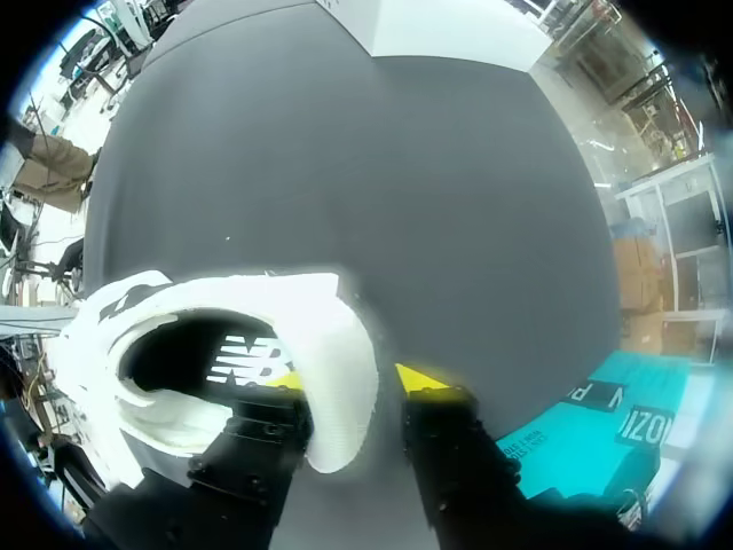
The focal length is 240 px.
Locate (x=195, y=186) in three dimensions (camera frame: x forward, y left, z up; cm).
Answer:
(16.5, 14.3, 7.9)

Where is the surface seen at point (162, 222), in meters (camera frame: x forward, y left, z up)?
(0.161, 0.177, 0.048)

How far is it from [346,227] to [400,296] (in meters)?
0.06

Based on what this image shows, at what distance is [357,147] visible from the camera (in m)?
0.18

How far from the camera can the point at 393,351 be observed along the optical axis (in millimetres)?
166

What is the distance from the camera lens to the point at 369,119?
0.18m

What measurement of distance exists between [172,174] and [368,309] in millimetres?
220

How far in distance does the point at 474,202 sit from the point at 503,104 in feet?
0.54

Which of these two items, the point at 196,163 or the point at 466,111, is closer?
the point at 196,163

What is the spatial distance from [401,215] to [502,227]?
9.3 centimetres

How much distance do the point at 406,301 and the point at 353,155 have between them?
0.398ft

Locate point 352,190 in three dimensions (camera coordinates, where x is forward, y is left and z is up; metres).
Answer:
(0.174, 0.005, 0.064)

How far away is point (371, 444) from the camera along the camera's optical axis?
147 millimetres

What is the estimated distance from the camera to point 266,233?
6.56 inches

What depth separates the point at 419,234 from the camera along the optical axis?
17.5 cm

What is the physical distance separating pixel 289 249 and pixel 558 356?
27.6 cm

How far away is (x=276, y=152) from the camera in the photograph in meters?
0.17

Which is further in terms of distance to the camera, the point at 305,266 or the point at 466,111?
the point at 466,111

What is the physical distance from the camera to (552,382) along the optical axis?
0.571ft

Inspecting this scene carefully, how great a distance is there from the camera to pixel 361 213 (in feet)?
0.57
